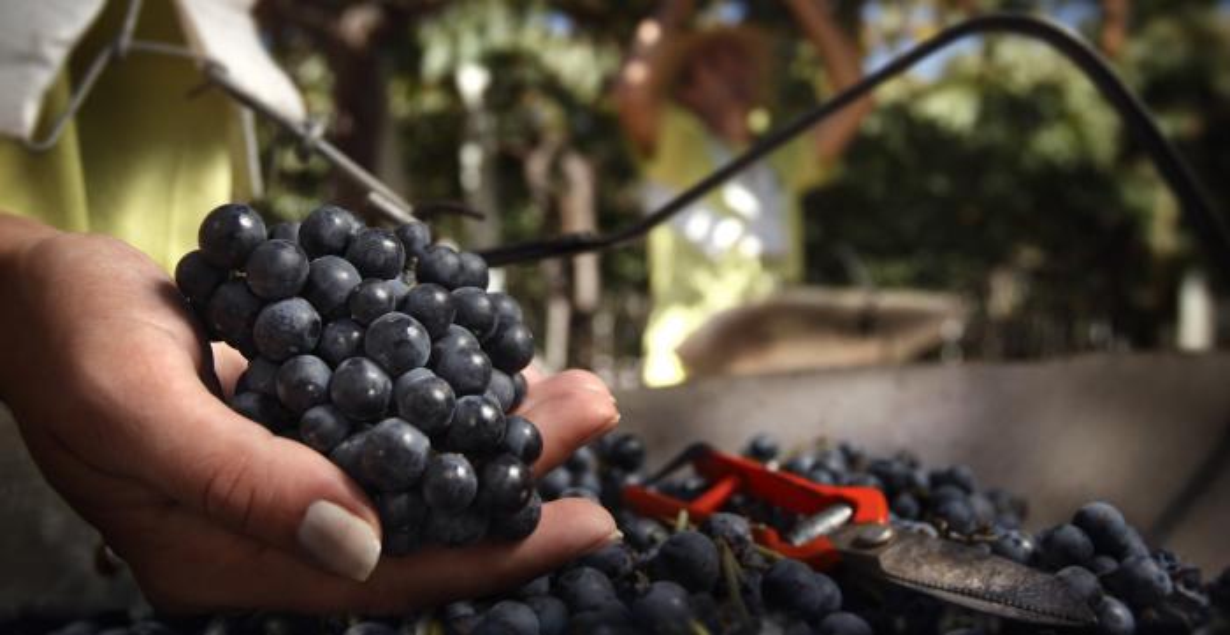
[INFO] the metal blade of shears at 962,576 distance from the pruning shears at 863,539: 39 millimetres
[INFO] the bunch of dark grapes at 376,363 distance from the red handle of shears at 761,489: 186 millimetres
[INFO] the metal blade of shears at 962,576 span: 78 millimetres
